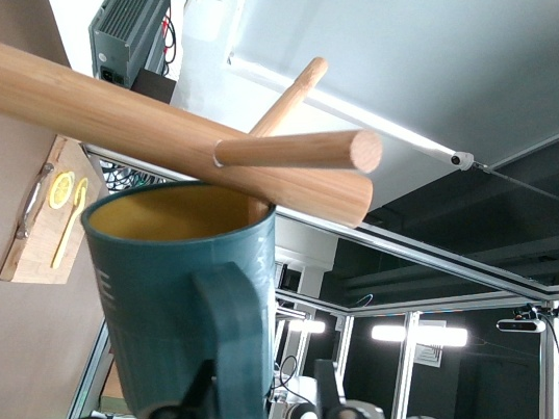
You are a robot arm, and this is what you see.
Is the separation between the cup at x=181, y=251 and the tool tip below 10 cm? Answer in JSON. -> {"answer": true}
